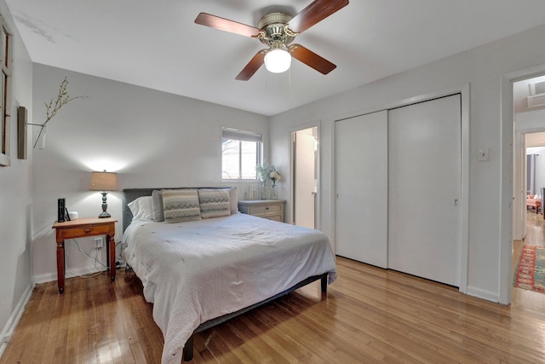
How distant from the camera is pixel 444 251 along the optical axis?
269cm

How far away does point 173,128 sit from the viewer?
3.69 metres

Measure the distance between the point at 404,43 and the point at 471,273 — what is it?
2.44 m

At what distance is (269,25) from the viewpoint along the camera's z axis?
1882 mm

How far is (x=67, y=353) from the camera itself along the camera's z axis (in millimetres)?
1597

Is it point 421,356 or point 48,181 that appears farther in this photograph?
point 48,181

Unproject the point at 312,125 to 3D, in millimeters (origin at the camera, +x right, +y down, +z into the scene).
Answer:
(679, -964, 4059)

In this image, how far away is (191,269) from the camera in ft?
5.05

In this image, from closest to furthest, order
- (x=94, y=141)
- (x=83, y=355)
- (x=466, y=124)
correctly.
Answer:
(x=83, y=355) < (x=466, y=124) < (x=94, y=141)

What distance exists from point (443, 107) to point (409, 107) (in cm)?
37

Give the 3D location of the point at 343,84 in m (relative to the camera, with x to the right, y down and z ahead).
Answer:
(1.01, -1.37, 3.34)

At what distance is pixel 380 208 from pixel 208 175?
275cm

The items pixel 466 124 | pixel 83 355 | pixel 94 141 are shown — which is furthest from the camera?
pixel 94 141

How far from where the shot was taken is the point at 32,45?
2369mm

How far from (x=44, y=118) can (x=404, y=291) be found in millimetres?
4511

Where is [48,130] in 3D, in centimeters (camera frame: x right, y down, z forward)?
(-263, -60, 278)

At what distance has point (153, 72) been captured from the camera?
2.91 metres

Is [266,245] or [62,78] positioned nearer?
[266,245]

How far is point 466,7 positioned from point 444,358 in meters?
2.56

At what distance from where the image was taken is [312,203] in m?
4.92

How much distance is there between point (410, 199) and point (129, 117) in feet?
12.8

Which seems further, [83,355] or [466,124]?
[466,124]

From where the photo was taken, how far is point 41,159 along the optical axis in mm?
2736
